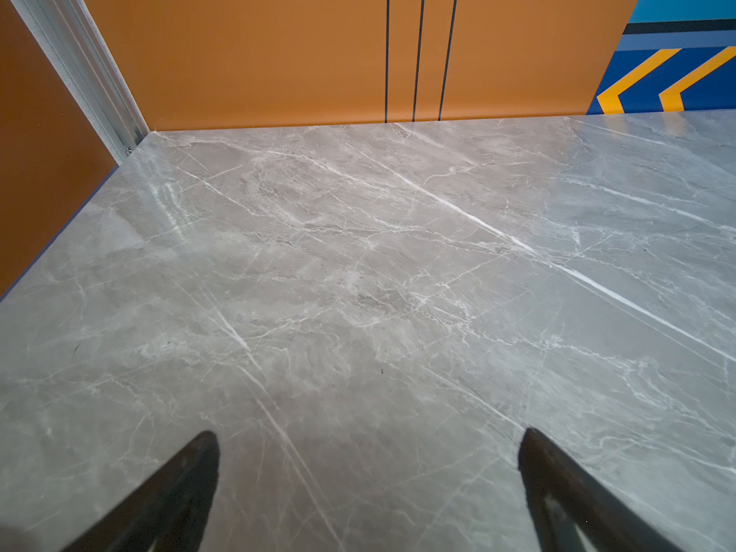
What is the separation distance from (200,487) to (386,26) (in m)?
0.41

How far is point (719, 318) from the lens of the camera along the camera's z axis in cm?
19.6

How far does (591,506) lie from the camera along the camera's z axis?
0.07 metres

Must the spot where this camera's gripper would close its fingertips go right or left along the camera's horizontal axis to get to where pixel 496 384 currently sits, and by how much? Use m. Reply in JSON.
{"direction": "right", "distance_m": 0.071}

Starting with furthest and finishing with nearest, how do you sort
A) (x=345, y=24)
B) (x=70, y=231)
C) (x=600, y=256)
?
(x=345, y=24), (x=70, y=231), (x=600, y=256)

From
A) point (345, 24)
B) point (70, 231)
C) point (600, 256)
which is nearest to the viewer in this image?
point (600, 256)

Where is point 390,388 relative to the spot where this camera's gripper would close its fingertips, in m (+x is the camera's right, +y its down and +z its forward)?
(0.012, 0.010, 0.079)

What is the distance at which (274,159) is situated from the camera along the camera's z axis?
33.1cm

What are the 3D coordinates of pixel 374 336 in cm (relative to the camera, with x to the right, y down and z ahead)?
(0.4, 3.5, 19.5)

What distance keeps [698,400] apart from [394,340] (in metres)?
0.17

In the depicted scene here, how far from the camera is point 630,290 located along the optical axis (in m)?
0.21

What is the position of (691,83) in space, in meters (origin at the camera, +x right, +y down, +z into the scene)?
(0.422, -0.236, 0.396)

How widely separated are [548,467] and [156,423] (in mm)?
184

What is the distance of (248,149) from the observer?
34.5cm

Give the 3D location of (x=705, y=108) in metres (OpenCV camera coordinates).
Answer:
(0.466, -0.217, 0.418)

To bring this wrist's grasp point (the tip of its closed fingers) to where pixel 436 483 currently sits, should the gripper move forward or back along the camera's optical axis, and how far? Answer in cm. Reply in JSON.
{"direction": "forward", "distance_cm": 5.1}

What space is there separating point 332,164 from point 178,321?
19.8cm

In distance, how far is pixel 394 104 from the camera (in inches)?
15.88

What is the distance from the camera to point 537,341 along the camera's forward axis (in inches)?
7.48

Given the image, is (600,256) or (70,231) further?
(70,231)

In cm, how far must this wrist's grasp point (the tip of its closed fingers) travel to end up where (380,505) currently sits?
6.7

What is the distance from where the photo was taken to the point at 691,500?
0.14 meters

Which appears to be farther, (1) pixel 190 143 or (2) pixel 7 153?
(1) pixel 190 143

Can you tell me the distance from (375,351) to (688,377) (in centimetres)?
17.7

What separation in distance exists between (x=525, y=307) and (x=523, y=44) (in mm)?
326

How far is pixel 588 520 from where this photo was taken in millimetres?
69
